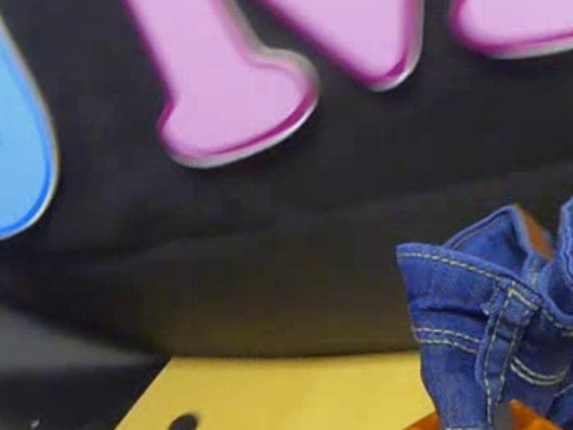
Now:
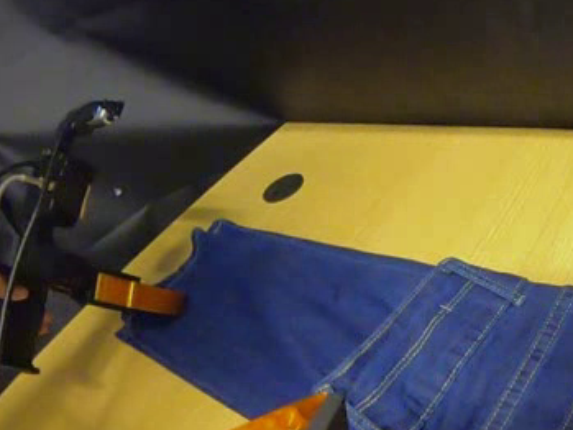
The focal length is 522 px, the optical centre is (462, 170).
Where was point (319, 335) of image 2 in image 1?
out of view
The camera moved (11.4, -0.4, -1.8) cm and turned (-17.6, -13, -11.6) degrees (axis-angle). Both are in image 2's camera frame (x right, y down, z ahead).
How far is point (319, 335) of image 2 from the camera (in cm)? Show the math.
Match in image 1: out of view, so can't triangulate
Estimated depth ≈ 38.3 cm
